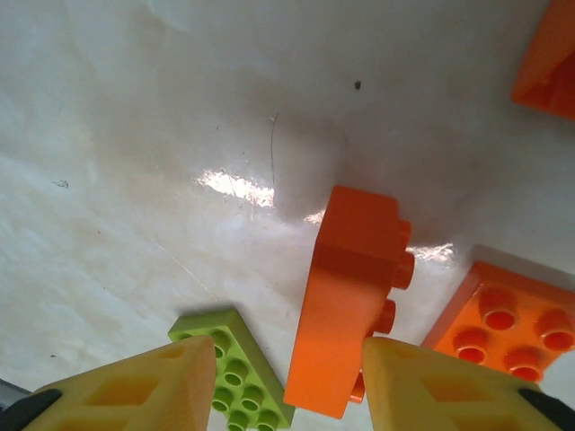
If only the left half of the picture were kept, would the flat orange brick @ (508,328) be cropped out?

Yes.

Would a block dropped immediately to the image-right of the green brick @ (235,368) crowd the space between the green brick @ (235,368) and the flat orange brick @ (508,328)?

Yes.

With one ping from a sonar on the camera, would it pick up the echo off the green brick @ (235,368) before the one off the flat orange brick @ (508,328)?

No.

